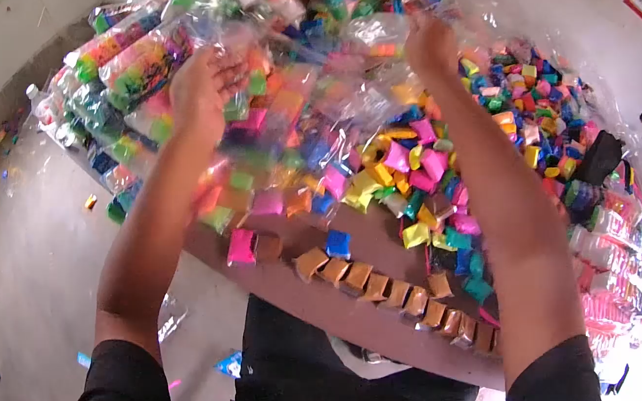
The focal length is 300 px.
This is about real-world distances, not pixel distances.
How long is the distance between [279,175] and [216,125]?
243 mm

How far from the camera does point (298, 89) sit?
0.613 meters

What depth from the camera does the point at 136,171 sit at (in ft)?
1.665

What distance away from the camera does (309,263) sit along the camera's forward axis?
560 mm

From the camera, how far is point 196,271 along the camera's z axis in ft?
3.735

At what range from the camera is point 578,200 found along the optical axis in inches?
21.64

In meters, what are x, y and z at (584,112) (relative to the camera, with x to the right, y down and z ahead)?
(0.893, -0.261, 0.682)

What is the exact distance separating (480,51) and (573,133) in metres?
0.419

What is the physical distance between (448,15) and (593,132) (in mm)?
625

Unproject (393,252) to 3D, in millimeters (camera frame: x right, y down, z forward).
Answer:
(147, 108, 599)

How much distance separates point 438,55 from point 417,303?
437 millimetres

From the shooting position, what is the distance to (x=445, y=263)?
1.914ft

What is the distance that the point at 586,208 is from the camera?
53.3 cm

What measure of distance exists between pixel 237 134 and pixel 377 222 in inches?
13.22

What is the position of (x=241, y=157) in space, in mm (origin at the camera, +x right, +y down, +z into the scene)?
(-156, -83, 570)

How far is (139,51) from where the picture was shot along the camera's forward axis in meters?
0.444

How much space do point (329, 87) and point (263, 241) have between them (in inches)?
15.11

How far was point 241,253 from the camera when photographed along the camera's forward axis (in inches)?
22.04
